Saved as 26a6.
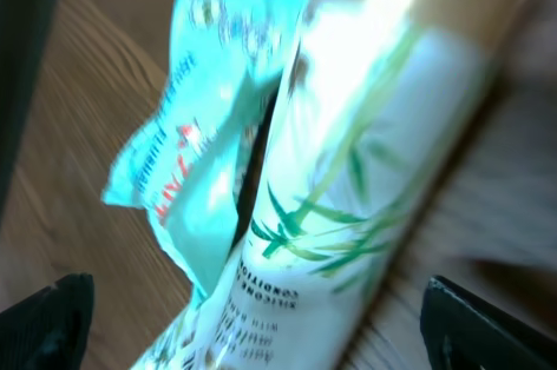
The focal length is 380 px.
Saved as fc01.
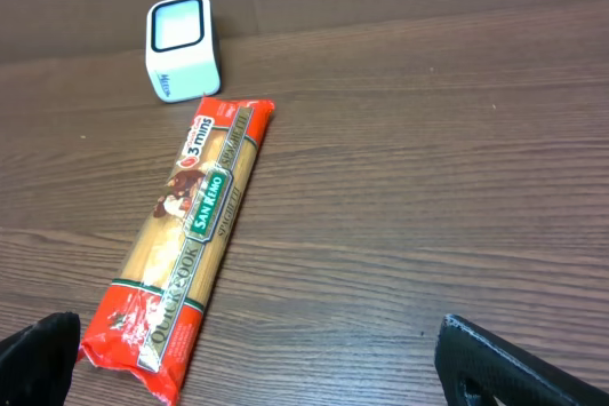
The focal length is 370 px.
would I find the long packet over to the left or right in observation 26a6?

Right.

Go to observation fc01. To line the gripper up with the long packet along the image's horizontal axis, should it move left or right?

Left.

